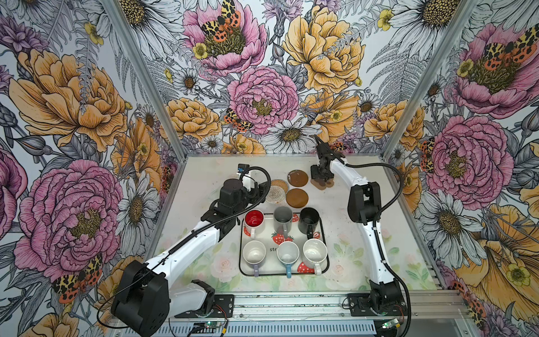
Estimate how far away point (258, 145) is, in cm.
124.6
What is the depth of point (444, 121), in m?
0.860
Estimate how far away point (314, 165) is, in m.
1.052
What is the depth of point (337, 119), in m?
1.112
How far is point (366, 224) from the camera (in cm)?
69.1
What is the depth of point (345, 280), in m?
0.811
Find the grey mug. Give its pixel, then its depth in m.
(282, 216), 0.862 m
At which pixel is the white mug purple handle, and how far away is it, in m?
(254, 252), 0.866 m
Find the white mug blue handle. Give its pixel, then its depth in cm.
(288, 253), 86.1 cm
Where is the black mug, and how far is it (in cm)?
(308, 219), 94.8 cm
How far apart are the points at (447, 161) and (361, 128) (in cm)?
42.7
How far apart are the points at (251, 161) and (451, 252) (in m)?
0.982
